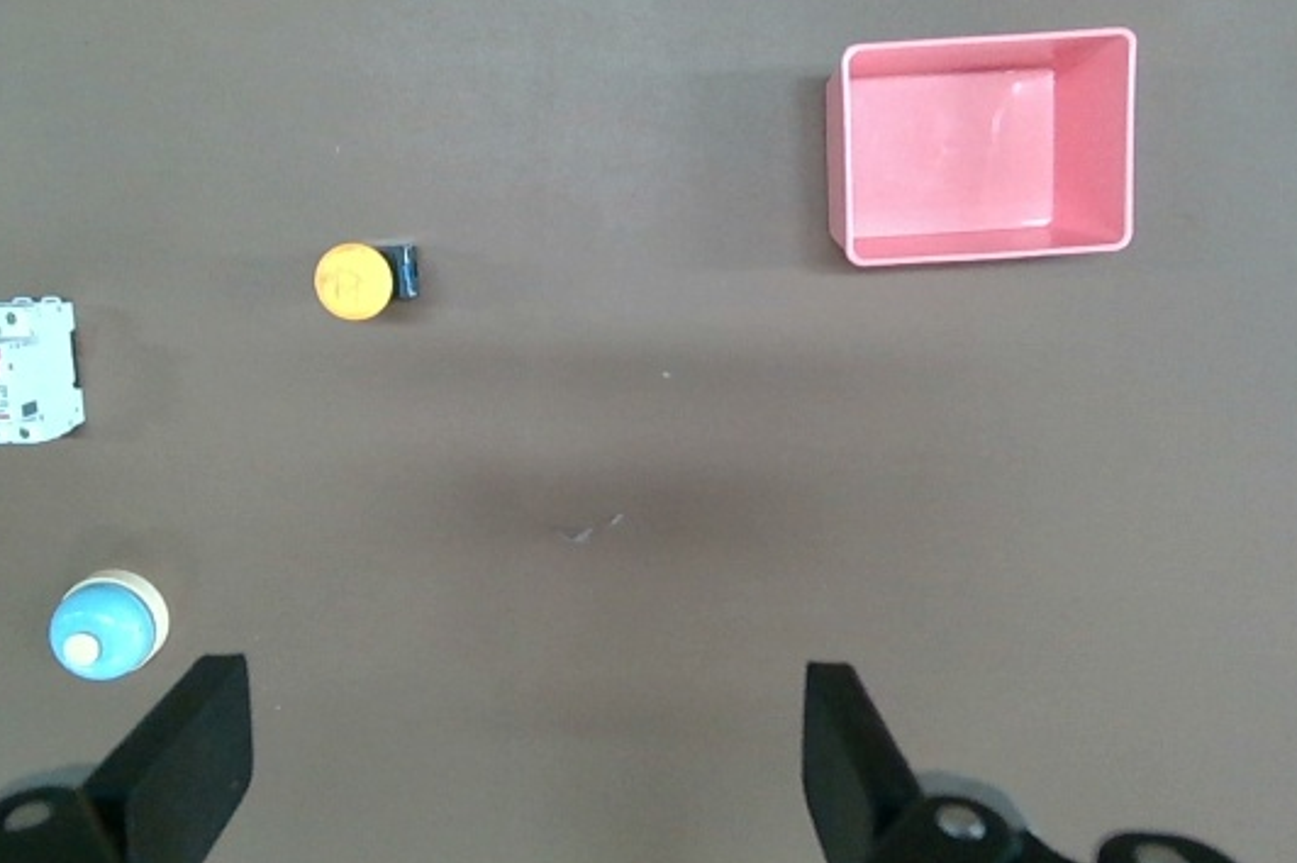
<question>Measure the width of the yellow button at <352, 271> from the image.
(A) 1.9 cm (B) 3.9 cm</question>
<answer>B</answer>
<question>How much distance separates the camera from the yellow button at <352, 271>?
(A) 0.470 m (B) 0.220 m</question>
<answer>A</answer>
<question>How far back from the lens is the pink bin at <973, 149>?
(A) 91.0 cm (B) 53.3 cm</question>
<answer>B</answer>
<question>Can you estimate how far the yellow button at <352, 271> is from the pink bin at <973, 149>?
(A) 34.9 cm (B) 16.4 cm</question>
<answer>A</answer>
